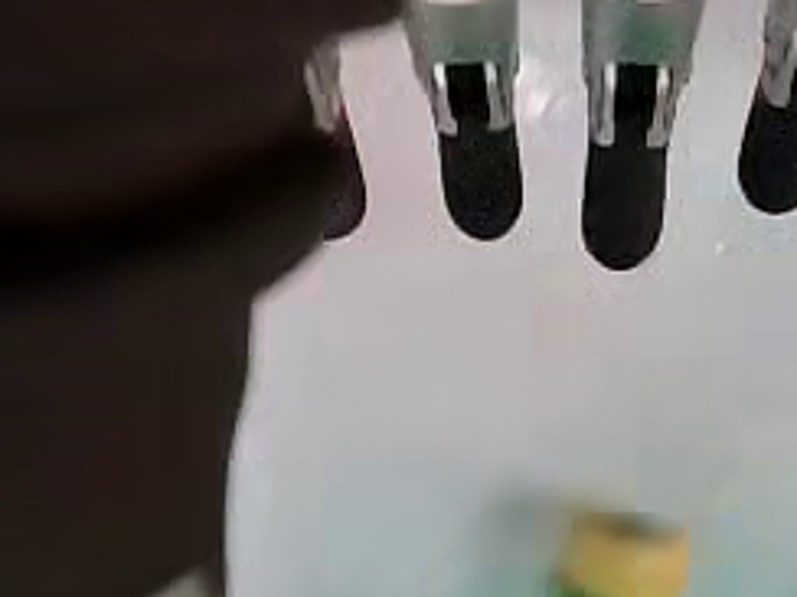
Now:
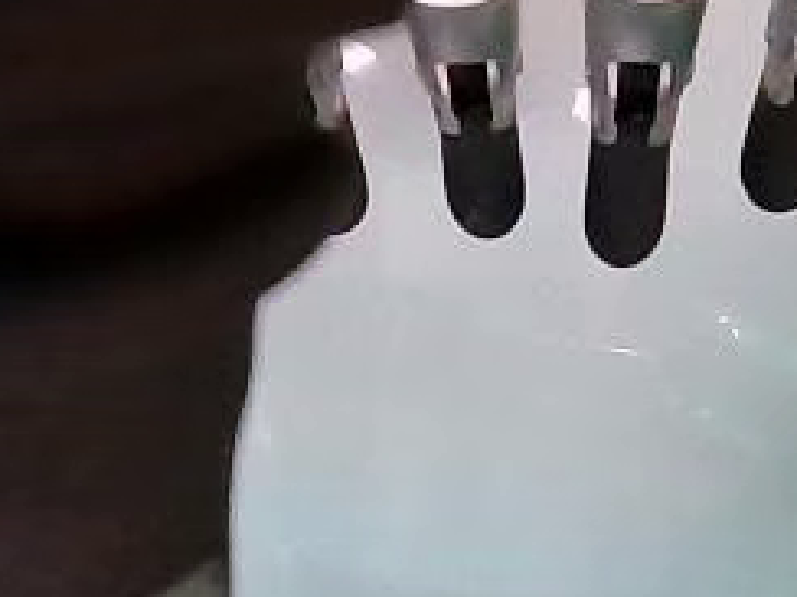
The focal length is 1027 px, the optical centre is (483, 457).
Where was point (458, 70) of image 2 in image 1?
on the gripper
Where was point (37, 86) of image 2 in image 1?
on the gripper
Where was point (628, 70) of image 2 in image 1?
on the gripper
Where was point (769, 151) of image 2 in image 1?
on the gripper
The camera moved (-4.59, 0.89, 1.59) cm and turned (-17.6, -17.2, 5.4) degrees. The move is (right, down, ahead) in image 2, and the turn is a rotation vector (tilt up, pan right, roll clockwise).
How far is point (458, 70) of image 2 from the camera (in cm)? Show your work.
Same point in image 1: it moves with the camera, so can't triangulate
Depth: about 14.7 cm
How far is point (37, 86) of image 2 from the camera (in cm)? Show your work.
Same point in image 1: it moves with the camera, so can't triangulate
Depth: about 4.5 cm
